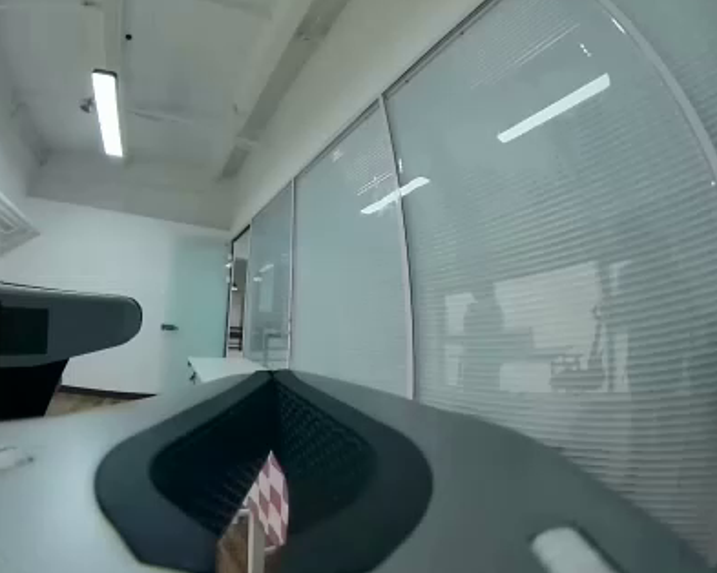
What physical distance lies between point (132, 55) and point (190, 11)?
699 millimetres

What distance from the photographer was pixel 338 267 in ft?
5.001

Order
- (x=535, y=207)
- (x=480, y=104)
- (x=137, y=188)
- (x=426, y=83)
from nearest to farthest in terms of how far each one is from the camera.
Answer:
(x=535, y=207) < (x=480, y=104) < (x=426, y=83) < (x=137, y=188)

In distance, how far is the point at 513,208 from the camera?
0.840 meters

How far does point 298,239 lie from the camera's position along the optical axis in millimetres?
1894

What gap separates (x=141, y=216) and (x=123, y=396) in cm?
220.8

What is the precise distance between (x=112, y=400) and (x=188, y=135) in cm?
322.2

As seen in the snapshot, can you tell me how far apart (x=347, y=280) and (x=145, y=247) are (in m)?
2.730

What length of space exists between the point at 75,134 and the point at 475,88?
149.31 inches

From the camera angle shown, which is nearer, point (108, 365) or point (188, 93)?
point (188, 93)

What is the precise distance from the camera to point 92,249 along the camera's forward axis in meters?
2.205

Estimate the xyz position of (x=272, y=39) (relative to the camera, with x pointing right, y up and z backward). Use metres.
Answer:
(-0.534, 1.837, -1.495)

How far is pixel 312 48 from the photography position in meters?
1.809

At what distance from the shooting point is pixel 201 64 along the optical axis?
1629mm

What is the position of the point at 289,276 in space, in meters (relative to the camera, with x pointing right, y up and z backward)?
(-0.496, 0.067, -1.961)

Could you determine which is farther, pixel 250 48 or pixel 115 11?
pixel 250 48

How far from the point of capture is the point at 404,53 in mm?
1124

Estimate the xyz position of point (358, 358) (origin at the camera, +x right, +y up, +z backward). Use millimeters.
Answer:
(6, -349, -1362)

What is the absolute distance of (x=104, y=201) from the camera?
2.299 m

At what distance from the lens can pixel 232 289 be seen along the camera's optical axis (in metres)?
3.200

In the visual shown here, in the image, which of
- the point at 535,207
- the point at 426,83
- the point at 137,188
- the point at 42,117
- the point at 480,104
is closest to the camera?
the point at 535,207

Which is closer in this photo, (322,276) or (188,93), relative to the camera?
(322,276)

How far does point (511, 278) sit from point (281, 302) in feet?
5.127
